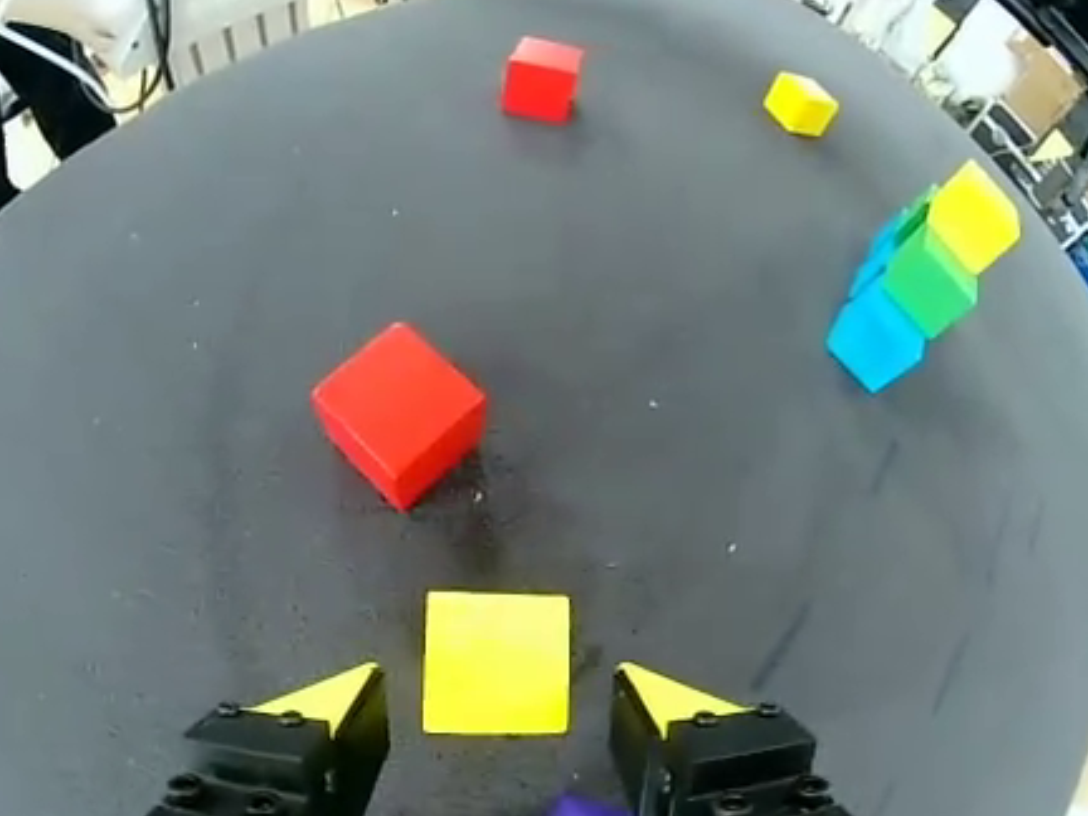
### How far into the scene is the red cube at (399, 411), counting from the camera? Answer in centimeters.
11.8 centimeters.

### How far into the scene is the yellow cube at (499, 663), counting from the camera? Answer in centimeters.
10.5 centimeters.

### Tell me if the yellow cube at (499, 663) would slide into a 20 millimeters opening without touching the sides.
Nope.

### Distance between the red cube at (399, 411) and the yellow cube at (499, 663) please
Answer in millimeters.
59 millimeters.

